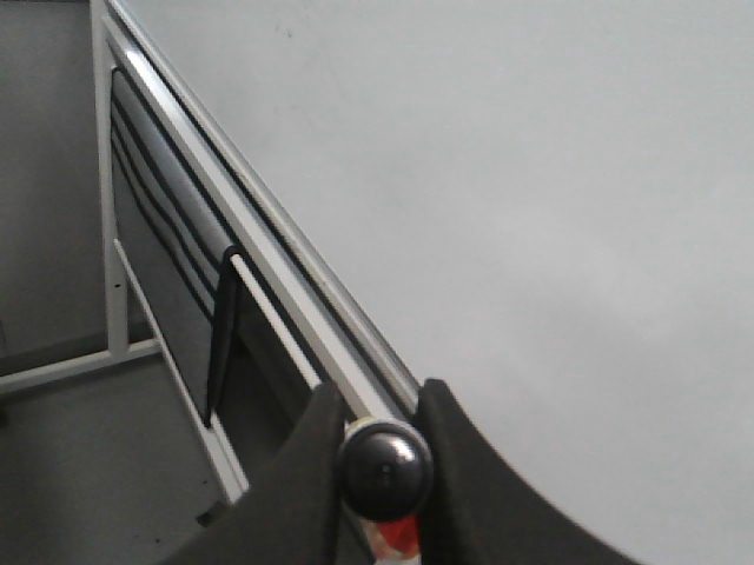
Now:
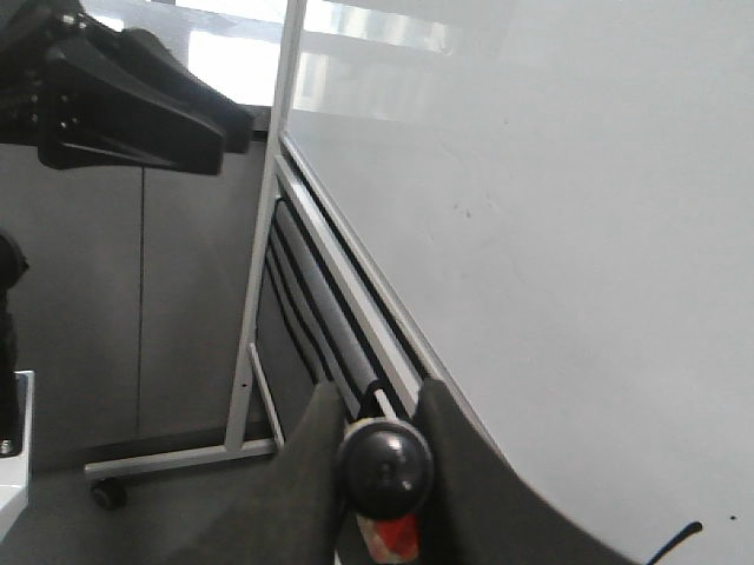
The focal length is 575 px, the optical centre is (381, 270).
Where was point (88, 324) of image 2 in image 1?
out of view
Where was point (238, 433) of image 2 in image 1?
[121, 337]
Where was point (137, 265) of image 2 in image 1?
out of view
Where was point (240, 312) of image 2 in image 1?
[98, 207]
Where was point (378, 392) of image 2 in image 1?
[235, 258]
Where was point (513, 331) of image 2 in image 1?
[339, 157]
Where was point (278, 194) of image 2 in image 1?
[113, 64]
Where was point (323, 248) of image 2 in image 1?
[161, 114]
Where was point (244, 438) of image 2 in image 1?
[129, 341]
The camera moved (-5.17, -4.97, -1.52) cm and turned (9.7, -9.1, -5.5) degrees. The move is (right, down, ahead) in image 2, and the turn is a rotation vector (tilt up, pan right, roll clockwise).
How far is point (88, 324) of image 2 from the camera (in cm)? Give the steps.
In image 1: out of view, so can't triangulate
Estimated depth ~ 96.1 cm
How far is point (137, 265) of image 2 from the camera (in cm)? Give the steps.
In image 1: out of view, so can't triangulate
Estimated depth ~ 93.8 cm
